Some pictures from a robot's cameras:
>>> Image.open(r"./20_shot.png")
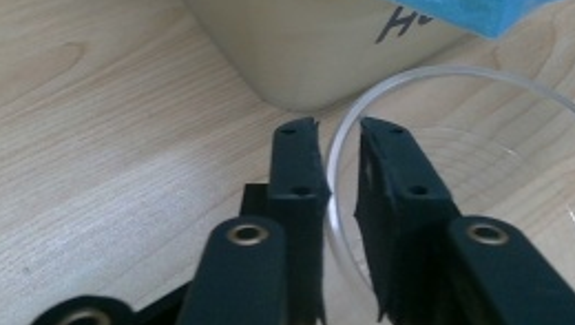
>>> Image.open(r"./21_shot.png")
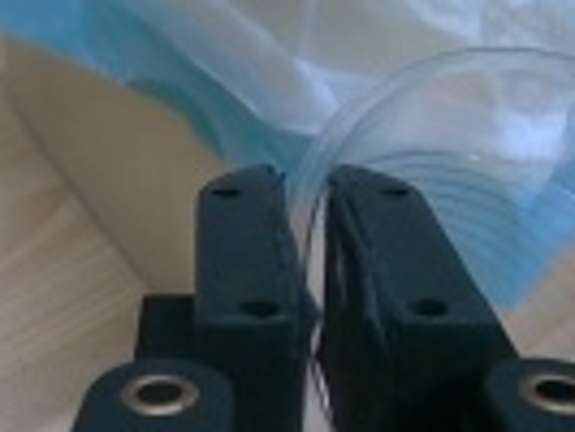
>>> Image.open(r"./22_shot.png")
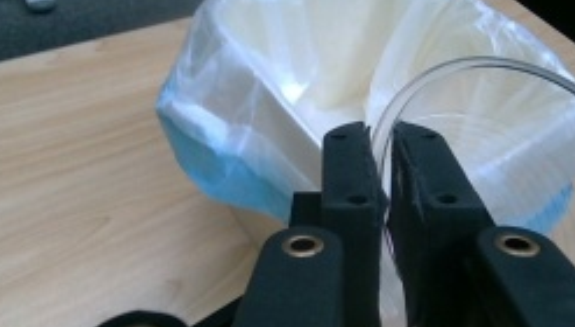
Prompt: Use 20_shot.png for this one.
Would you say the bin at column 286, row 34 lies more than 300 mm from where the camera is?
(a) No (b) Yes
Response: (a)

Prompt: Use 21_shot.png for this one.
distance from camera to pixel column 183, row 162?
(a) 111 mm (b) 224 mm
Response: (b)

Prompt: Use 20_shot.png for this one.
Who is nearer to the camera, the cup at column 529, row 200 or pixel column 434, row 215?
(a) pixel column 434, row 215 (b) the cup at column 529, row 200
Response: (a)

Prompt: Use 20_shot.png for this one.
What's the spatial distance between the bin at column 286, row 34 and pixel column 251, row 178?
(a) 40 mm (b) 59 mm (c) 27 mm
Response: (b)

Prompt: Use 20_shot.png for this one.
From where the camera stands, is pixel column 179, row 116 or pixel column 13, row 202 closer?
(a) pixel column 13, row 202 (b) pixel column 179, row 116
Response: (a)

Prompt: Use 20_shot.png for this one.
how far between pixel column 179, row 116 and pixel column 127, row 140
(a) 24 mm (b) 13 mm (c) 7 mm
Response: (a)

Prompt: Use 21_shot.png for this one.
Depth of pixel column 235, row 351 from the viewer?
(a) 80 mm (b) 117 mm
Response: (a)

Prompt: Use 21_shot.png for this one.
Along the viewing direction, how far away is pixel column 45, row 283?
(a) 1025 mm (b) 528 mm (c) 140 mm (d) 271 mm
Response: (d)

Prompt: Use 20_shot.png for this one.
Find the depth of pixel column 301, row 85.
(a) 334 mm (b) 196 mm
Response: (b)

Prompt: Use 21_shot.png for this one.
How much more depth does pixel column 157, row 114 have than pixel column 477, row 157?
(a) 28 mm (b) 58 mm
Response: (b)

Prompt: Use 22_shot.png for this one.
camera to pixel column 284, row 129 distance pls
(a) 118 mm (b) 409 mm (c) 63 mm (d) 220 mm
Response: (d)

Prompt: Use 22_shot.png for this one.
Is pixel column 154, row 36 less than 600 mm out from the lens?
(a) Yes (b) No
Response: (a)

